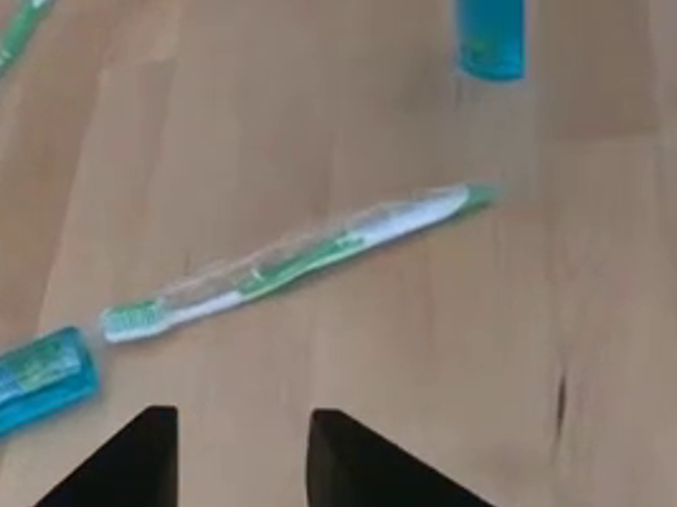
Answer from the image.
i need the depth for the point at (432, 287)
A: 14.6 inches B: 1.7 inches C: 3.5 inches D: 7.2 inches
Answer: A: 14.6 inches
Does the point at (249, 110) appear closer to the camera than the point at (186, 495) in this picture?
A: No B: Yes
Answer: A: No
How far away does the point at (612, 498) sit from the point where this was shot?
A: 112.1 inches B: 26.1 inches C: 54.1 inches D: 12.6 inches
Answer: D: 12.6 inches
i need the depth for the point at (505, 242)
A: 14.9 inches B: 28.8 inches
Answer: A: 14.9 inches
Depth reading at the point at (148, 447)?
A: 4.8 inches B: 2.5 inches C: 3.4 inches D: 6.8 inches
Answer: C: 3.4 inches
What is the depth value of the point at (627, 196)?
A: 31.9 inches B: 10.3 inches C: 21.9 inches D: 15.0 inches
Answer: D: 15.0 inches
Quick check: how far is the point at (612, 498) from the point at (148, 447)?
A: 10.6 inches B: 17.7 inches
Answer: A: 10.6 inches
